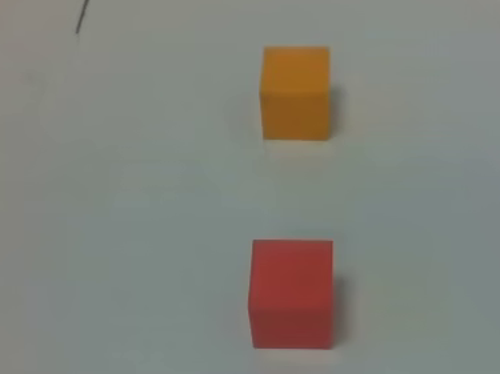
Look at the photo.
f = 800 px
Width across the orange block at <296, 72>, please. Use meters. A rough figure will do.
About 0.04 meters
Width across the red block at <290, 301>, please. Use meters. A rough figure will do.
About 0.04 meters
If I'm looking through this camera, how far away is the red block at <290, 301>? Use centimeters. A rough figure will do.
About 39 centimeters
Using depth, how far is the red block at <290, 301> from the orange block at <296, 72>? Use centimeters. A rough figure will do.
About 17 centimeters
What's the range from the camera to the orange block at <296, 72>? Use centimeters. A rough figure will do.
About 48 centimeters
